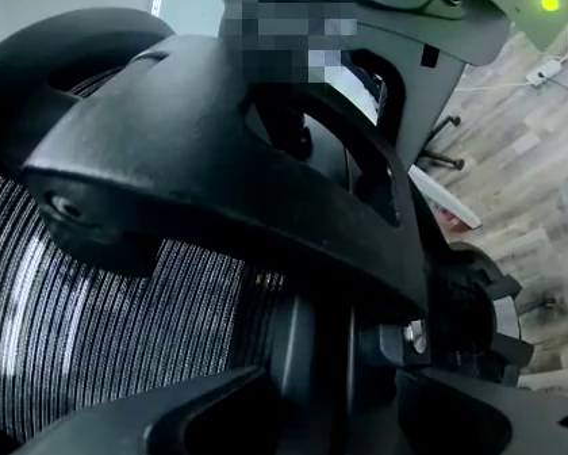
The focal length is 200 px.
range the surface at column 502, row 180 to the surface at column 451, row 133:
0.635 m
larger camera distance the surface at column 502, row 180 or the surface at column 451, row 133:
the surface at column 451, row 133
camera depth of the surface at column 449, row 234:
0.983 m
the surface at column 510, row 249 depth (from camera):
0.601 m
range the surface at column 515, row 247 to the surface at column 502, row 243:
0.077 m
depth of the surface at column 515, row 247:
0.579 m
